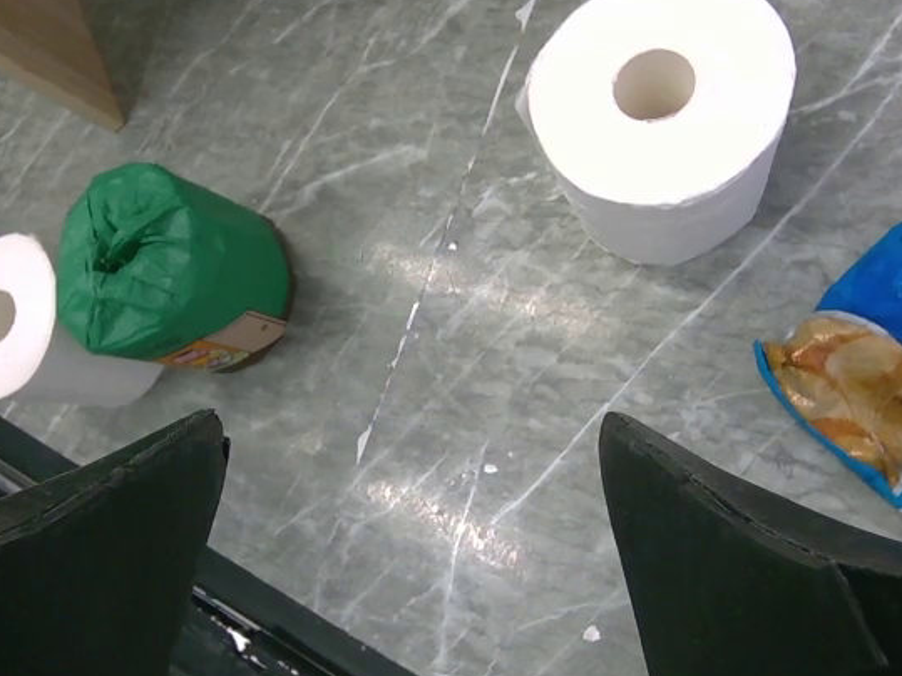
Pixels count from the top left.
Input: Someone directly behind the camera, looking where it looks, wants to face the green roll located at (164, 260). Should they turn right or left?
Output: left
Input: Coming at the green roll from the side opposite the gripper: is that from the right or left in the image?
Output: left
